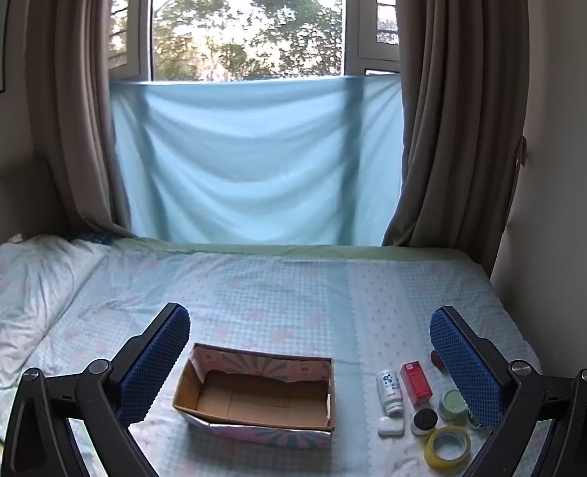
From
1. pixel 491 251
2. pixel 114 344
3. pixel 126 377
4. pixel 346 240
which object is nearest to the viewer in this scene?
pixel 126 377

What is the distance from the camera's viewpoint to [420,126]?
82.0 centimetres

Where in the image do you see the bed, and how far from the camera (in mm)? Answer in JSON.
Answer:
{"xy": [265, 294], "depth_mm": 874}

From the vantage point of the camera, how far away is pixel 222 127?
1.08m

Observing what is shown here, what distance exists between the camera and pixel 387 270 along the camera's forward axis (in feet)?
3.07

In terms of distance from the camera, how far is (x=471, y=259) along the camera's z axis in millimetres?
1057

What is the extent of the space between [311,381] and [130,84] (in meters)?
1.32

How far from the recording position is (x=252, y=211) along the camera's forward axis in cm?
126.3

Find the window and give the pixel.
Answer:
(246, 10)

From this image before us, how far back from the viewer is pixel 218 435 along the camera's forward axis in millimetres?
494

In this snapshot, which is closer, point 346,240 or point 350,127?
point 350,127

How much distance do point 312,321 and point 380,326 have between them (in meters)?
0.19

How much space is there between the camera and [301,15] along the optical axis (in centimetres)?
88.2

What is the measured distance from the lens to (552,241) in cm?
65.5

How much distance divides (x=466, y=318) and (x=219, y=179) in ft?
3.54

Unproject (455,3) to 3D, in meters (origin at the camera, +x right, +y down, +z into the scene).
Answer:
(0.496, -0.739, 0.561)

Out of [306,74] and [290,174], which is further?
[290,174]

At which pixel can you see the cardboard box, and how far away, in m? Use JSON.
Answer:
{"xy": [260, 392], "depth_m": 0.593}

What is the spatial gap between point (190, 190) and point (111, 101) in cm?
59.5

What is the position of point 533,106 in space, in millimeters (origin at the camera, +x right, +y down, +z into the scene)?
(855, -470, 679)
